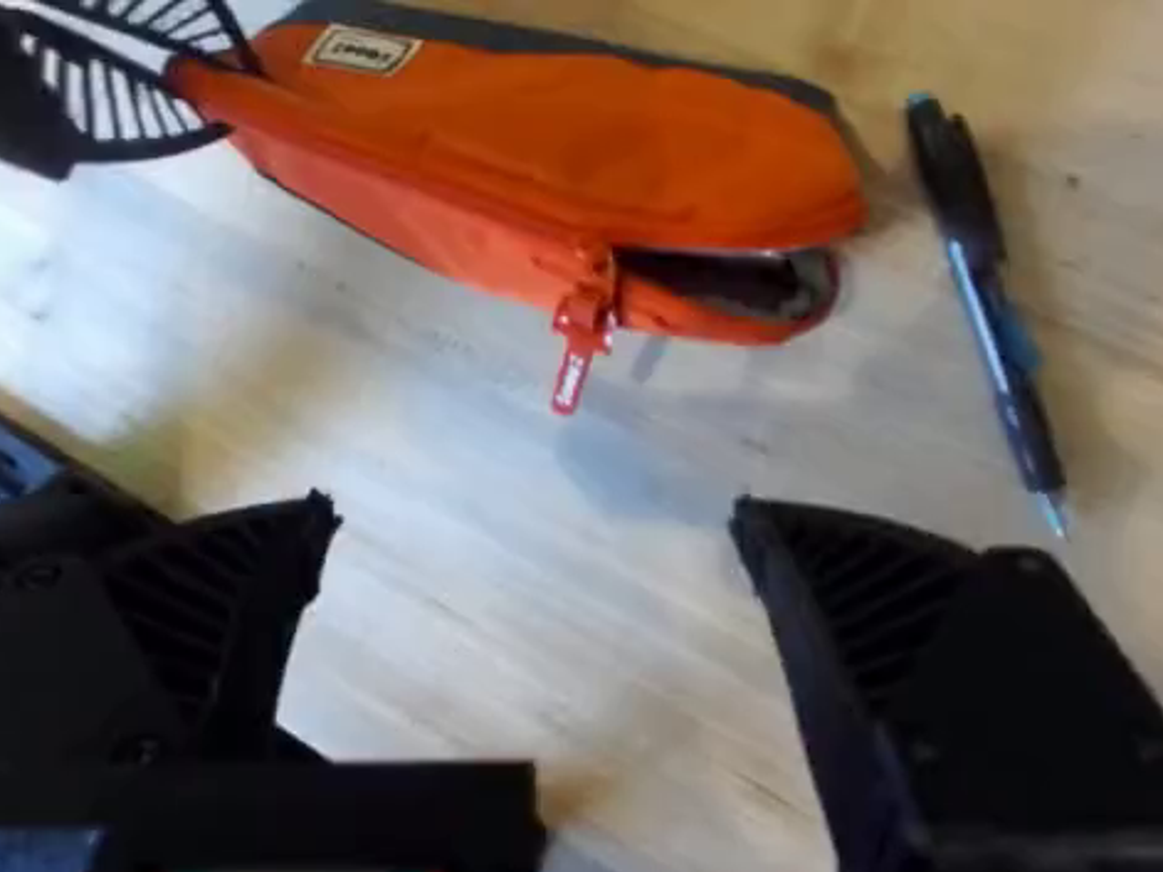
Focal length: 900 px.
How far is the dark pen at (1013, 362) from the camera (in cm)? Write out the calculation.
Real size ≈ 14.1 cm
Edges: (925, 95), (1063, 510)
Size in pixels = √((1063 − 925)² + (510 − 95)²) = 437 px
Depth = focal length × real size / size in pixels = 900 × 14.1 / 437 = 29.0 cm
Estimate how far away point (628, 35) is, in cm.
31.5
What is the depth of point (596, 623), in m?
0.374
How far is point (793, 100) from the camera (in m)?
0.286
